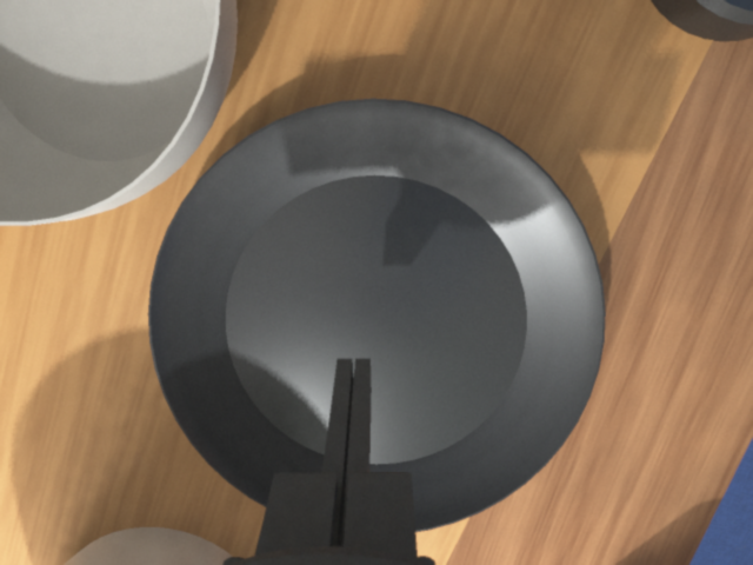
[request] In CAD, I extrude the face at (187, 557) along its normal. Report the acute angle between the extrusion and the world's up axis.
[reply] 79 deg.
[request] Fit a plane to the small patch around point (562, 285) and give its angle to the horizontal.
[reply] 28 deg.
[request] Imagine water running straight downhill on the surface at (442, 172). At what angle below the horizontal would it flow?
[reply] 25 deg.
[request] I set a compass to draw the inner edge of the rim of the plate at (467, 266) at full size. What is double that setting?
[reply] 20 cm.
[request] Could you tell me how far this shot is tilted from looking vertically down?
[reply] 12 deg.
